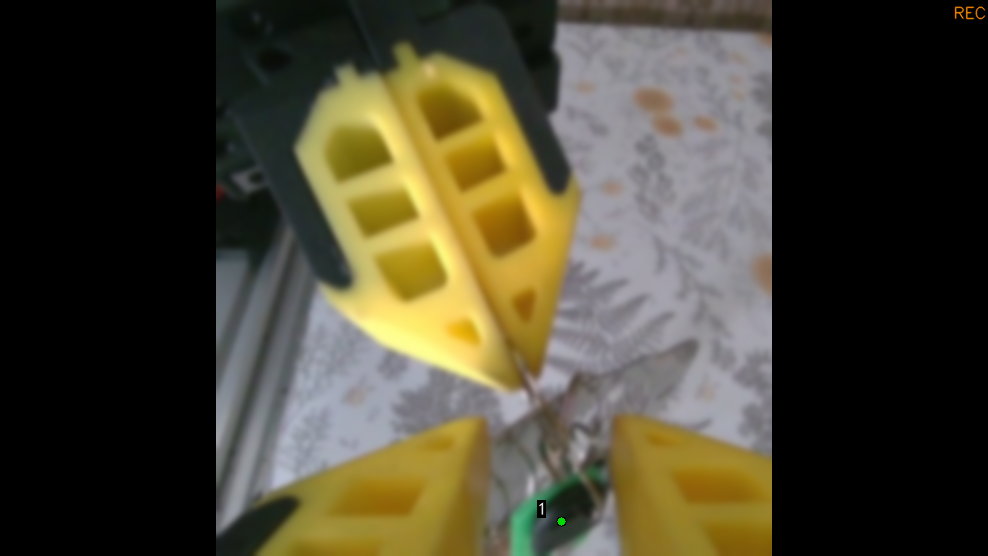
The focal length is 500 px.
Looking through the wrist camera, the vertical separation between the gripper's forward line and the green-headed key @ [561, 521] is 2.2cm down.
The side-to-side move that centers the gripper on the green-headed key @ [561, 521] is 0.2cm to the right.
